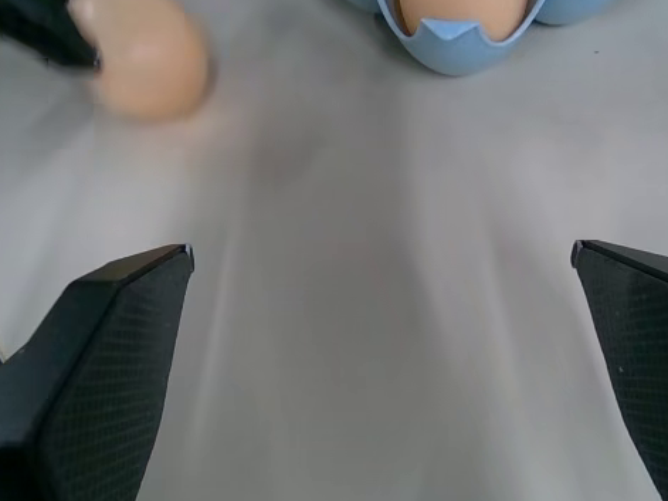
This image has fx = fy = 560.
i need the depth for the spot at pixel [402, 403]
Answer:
approximately 12.5 cm
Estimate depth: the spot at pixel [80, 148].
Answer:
approximately 19.9 cm
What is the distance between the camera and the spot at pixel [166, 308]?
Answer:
approximately 9.1 cm
